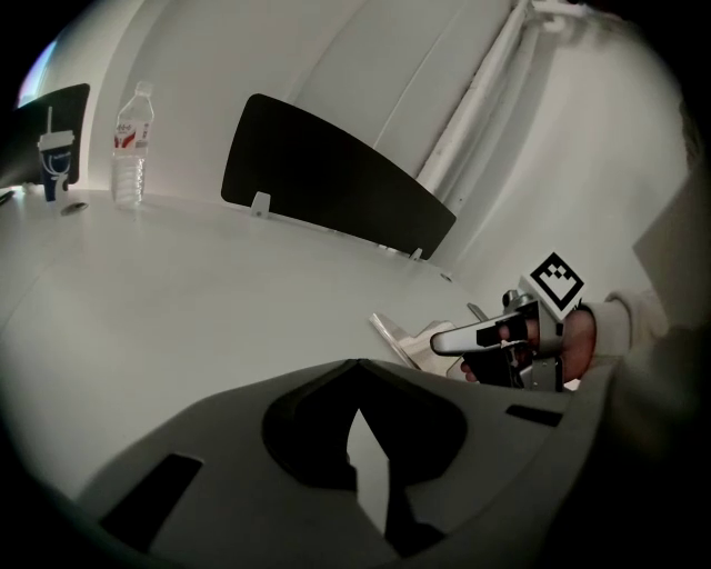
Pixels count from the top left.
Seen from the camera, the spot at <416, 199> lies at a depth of 0.52 m.
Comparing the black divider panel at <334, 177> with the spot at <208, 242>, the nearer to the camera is the spot at <208, 242>.
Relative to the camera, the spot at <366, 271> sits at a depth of 0.39 m.
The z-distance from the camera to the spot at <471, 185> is 0.63 m.
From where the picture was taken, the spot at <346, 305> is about 0.26 m away.
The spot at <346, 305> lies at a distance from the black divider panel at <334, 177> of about 0.32 m.
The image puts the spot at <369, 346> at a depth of 0.21 m.
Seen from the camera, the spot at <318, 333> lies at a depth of 0.19 m.
